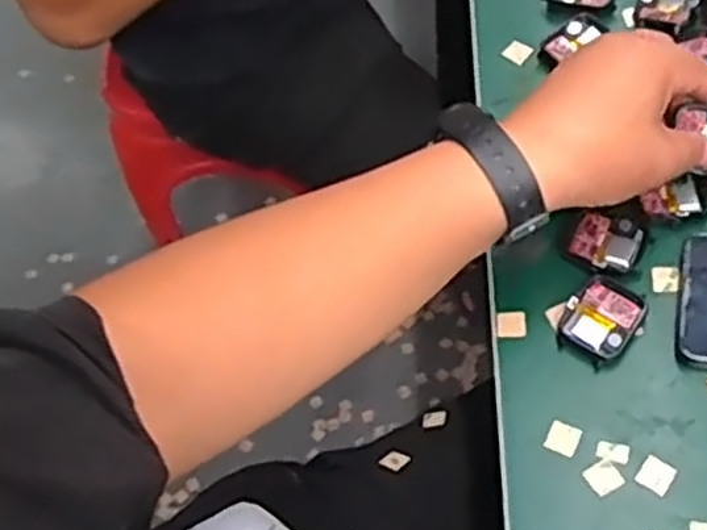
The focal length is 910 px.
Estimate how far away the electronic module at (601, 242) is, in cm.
50.5
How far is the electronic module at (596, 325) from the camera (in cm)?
48.6
